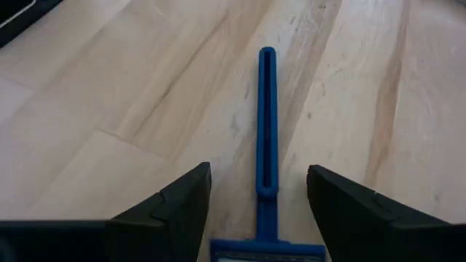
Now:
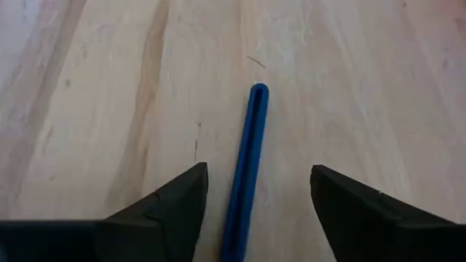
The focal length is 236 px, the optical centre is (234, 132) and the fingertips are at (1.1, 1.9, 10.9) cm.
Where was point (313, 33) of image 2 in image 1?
out of view
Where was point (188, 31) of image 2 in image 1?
[422, 91]
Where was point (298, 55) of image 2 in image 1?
out of view
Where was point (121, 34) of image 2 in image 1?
[356, 80]
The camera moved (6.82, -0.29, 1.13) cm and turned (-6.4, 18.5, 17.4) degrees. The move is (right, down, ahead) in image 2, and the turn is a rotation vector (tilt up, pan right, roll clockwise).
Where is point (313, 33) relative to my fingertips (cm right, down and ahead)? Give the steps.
In image 1: out of view, so can't triangulate
Depth ≈ 14.7 cm
Right of the camera = (x - centre x) · depth / focal length = (313 - 234) · 14.7 / 236 = 4.9 cm
Down from the camera = (y - centre y) · depth / focal length = (33 - 132) · 14.7 / 236 = -6.2 cm
From the fingertips = (right, down, depth) - fingertips = (4.9, -6.2, 14.7) - (1.1, 1.9, 10.9) = (3.8, -8.1, 3.8) cm
Between the fingers? no
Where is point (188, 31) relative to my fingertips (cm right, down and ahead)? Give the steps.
In image 1: (422, 91)
Lens distortion: small
With the camera's turn undone = (422, 91) rotated by (6.4, -18.5, -17.4) degrees = (304, 35)
Parallax in x = 304 - 188 = 116 px
Pixels from centre = 304 - 234 = 70 px
Depth = (focal length · move right - pixels from centre · move ahead) / parallax = (236 · 6.82 - 70 · 1.13) / 116 = (1609.52 - 79.1) / 116 = 1530.42 / 116 = 13.2 cm
Right of the camera = (x - centre x) · depth / focal length = (188 - 234) · 13.2 / 236 = -2.6 cm
Down from the camera = (y - centre y) · depth / focal length = (31 - 132) · 13.2 / 236 = -5.6 cm
From the fingertips = (right, down, depth) - fingertips = (-2.6, -5.6, 13.2) - (1.1, 1.9, 10.9) = (-3.7, -7.5, 2.3) cm
Between the fingers? no
